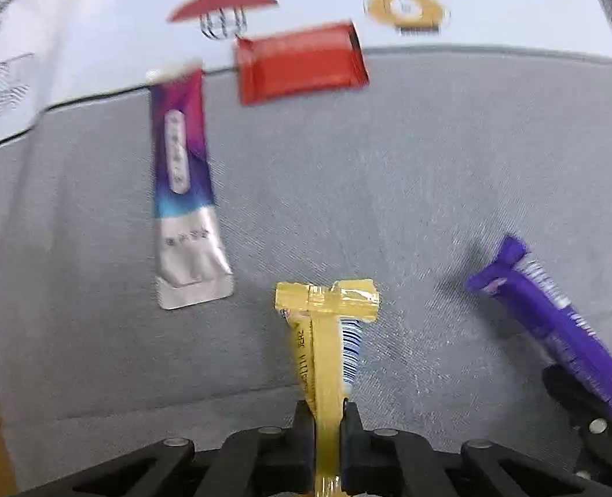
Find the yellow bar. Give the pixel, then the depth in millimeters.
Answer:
[326,338], 147 millimeters

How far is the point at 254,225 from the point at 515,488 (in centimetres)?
18.1

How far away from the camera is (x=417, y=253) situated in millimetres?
217

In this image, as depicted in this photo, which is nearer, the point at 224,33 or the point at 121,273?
the point at 121,273

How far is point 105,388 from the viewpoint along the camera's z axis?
7.64 inches

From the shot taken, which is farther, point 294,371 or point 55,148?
point 55,148

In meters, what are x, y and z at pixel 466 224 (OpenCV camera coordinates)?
(0.087, -0.015, 0.223)

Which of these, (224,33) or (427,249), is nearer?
(427,249)

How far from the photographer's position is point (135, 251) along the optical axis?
220 millimetres

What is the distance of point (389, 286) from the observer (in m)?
0.210

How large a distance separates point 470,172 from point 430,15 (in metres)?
0.141

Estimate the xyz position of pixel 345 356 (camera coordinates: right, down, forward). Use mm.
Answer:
(13, 37, 145)

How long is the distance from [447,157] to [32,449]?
0.943 ft

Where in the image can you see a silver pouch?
(184, 193)

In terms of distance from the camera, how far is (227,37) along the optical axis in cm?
27.2

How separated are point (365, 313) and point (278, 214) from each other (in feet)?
0.292

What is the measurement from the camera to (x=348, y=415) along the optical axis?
0.125 m

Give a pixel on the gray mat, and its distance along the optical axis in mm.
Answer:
[457, 164], 237 mm

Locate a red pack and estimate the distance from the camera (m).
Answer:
(300, 66), 0.255 m

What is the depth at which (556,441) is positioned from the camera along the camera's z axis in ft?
0.581

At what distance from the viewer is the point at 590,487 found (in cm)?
5.8
